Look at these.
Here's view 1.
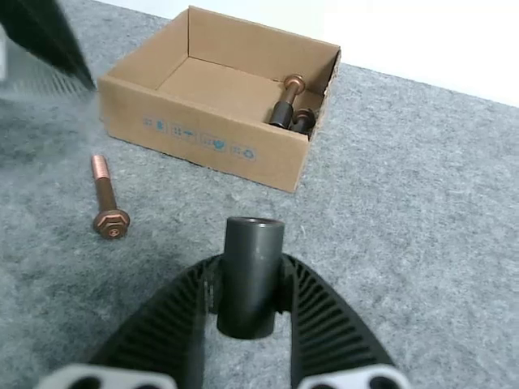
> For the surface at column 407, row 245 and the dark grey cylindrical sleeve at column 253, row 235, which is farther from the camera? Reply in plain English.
Between the dark grey cylindrical sleeve at column 253, row 235 and the surface at column 407, row 245, the one that lies farther from the camera is the surface at column 407, row 245.
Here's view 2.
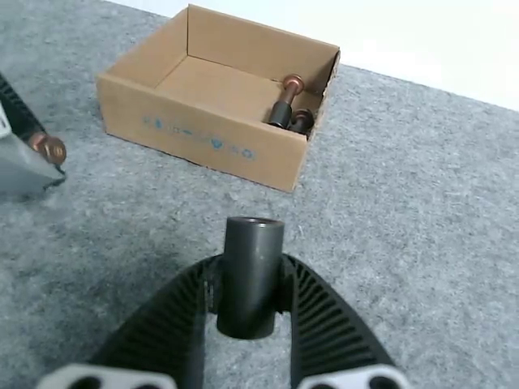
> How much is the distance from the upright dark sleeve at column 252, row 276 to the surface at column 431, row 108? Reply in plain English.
The estimated distance from the surface at column 431, row 108 to the upright dark sleeve at column 252, row 276 is 34.6 centimetres.
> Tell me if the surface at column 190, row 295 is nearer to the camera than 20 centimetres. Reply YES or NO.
YES
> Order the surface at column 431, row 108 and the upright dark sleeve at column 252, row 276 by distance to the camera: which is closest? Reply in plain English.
Of the surface at column 431, row 108 and the upright dark sleeve at column 252, row 276, the camera is closer to the upright dark sleeve at column 252, row 276.
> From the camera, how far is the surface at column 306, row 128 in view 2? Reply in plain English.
The range from the camera to the surface at column 306, row 128 in view 2 is 30.9 centimetres.
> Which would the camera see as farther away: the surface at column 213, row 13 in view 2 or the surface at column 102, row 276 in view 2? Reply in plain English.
Seen from the camera, of the surface at column 213, row 13 in view 2 and the surface at column 102, row 276 in view 2 the further one is the surface at column 213, row 13 in view 2.
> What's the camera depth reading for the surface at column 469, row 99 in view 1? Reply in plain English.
Looking through the camera, the surface at column 469, row 99 in view 1 is about 41.2 centimetres away.
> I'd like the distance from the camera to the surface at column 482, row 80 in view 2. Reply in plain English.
The photo places the surface at column 482, row 80 in view 2 at a depth of 41.0 centimetres.
